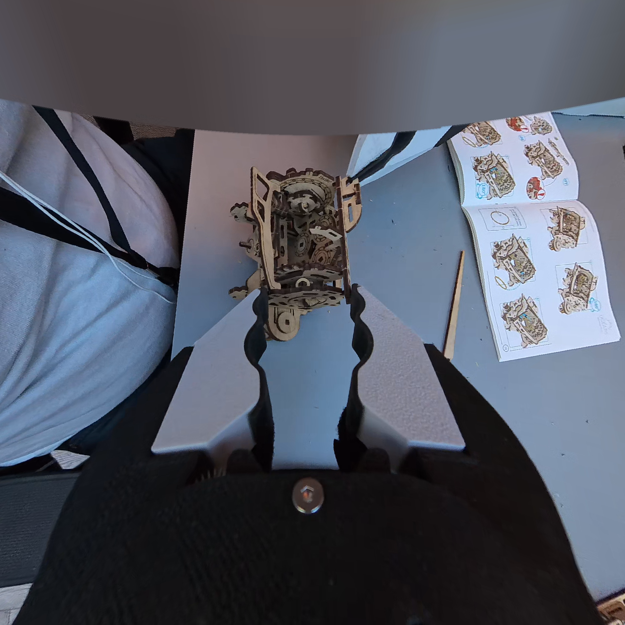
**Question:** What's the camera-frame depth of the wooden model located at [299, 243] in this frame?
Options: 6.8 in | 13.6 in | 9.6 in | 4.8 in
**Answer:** 6.8 in

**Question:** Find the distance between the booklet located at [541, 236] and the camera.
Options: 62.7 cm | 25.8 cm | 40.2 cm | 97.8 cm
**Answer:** 25.8 cm

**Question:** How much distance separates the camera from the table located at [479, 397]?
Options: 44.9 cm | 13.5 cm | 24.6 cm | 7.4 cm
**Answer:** 7.4 cm

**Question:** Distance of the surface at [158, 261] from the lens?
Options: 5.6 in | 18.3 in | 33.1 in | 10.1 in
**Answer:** 10.1 in

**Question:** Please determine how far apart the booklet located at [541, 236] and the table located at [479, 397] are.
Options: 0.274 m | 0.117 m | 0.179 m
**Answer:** 0.274 m

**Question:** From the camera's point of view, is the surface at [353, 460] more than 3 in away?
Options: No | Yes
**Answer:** Yes

